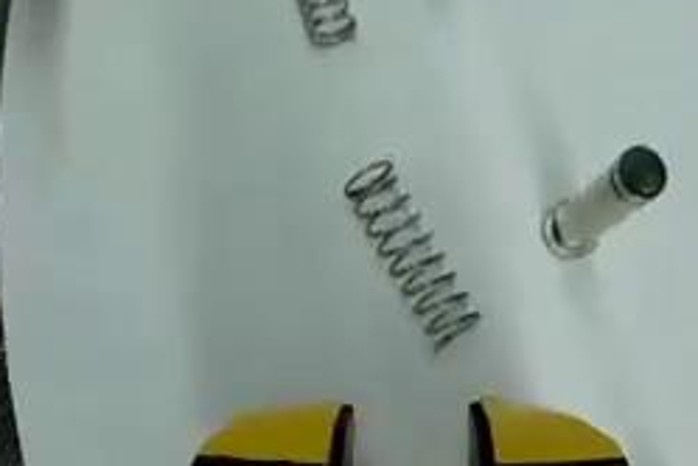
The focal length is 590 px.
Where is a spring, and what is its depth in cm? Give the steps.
Location: (396, 228)
Endpoints: (363, 170), (458, 335)
Size in pixels = √((458 − 363)² + (335 − 170)²) = 190 px
Actual size ≈ 5.3 cm
Depth = focal length × actual size / size in pixels = 590 × 5.3 / 190 = 16.5 cm
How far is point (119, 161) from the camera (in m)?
0.176
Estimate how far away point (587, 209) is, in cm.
12.8
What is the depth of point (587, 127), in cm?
17.0
